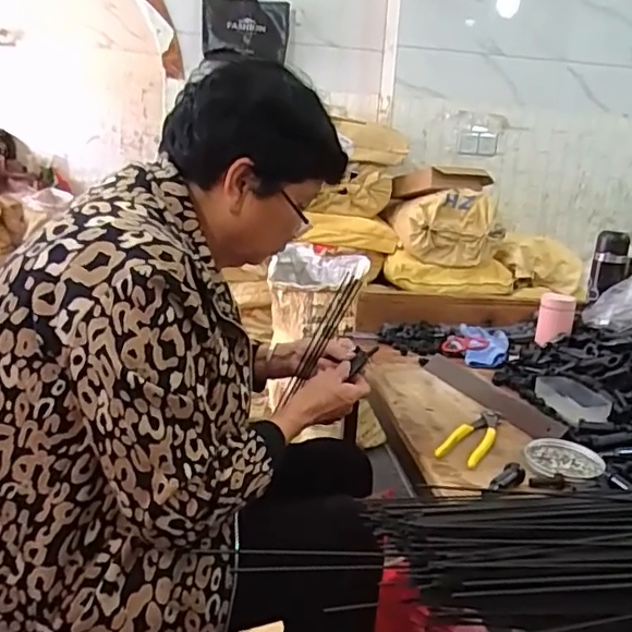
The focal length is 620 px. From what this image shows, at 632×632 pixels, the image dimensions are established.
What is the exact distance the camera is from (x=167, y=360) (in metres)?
0.644

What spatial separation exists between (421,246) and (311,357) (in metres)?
1.319

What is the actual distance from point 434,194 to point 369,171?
0.245 metres

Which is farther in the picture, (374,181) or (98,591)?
(374,181)

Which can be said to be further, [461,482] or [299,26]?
[299,26]

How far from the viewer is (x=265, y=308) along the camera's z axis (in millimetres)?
2296

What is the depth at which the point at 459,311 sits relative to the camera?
1240 millimetres

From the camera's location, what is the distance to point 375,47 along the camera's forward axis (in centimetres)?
250.8

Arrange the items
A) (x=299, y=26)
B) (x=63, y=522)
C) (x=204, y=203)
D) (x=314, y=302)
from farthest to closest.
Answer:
(x=299, y=26) → (x=314, y=302) → (x=204, y=203) → (x=63, y=522)

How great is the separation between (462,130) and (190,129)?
205.9 cm

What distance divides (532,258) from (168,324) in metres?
1.866

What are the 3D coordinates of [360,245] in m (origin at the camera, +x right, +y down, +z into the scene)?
(0.168, -0.264, 2.312)

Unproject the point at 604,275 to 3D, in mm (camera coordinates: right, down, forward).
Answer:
(564, -80, 1195)

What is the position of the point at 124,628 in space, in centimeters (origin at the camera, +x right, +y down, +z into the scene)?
(-20.9, 34.2, 69.4)

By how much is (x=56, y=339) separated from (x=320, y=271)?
61.31 inches

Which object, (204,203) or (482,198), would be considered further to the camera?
(482,198)

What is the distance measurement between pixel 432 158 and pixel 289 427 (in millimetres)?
2065

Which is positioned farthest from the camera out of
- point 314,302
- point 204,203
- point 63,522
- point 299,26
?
point 299,26

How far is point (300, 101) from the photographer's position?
2.475ft

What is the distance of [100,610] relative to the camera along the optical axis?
27.06 inches

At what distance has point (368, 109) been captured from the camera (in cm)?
273.8

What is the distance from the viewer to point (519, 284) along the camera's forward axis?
7.103 feet

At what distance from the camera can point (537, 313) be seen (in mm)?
1221
